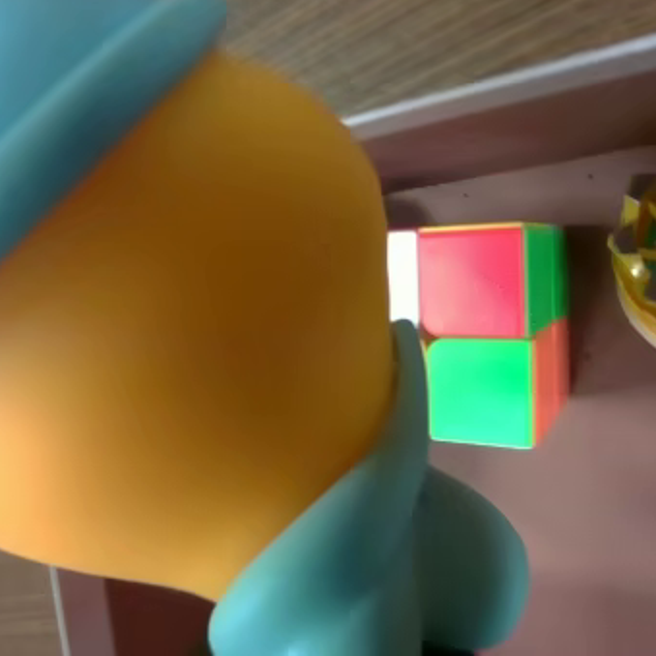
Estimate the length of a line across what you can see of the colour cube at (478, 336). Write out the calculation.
Real span ≈ 4.9 cm
Edge pixels: (478, 225), (478, 444)
Span in pixels = 444 − 225 = 219 px
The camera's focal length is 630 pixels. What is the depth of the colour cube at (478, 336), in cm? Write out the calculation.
Depth = focal length × real span ÷ span in pixels = 630 × 4.9 ÷ 219 = 14.1 cm
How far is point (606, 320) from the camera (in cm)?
17.2
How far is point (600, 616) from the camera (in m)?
0.180
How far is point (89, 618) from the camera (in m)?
0.165
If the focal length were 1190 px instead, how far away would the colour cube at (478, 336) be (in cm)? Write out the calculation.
Depth = focal length × real span ÷ span in pixels = 1190 × 4.9 ÷ 219 = 26.6 cm
